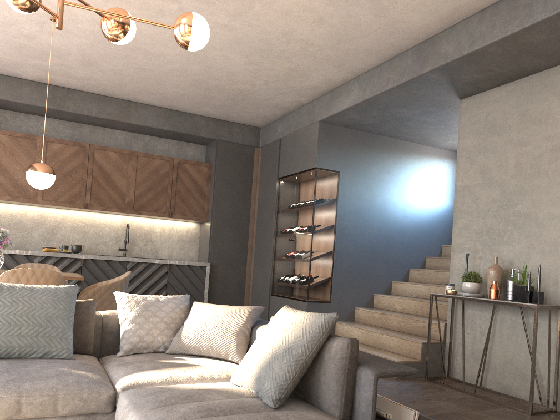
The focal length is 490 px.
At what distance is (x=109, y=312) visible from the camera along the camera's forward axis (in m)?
3.21

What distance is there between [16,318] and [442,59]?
3733 mm

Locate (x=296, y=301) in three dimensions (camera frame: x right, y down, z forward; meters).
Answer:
(0.20, 1.14, 6.02)

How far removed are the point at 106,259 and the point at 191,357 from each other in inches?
150

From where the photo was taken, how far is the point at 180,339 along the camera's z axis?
9.80ft

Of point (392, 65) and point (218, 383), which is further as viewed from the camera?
point (392, 65)

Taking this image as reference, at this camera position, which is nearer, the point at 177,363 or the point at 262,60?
the point at 177,363

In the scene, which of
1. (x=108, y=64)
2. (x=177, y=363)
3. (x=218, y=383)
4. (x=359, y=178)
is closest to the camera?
(x=218, y=383)

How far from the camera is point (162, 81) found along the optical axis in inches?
234

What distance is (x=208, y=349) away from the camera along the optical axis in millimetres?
2921

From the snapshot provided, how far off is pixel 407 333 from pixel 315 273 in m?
1.30

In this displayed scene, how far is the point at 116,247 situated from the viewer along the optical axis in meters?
6.97

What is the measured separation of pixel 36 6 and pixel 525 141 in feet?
12.4

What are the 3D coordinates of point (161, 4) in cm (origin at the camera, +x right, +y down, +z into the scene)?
(-98, -168, 420)

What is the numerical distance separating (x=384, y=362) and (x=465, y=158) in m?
3.25

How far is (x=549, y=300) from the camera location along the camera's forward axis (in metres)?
3.86

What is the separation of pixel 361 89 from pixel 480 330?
2718 mm

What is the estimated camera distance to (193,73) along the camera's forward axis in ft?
18.5

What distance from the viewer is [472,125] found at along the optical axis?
4837 millimetres

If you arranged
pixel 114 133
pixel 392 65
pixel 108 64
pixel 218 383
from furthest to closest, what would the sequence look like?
1. pixel 114 133
2. pixel 108 64
3. pixel 392 65
4. pixel 218 383

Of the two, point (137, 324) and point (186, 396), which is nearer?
point (186, 396)

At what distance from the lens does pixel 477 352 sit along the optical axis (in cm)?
439

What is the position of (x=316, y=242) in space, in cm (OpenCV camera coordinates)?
(44, 39, 591)
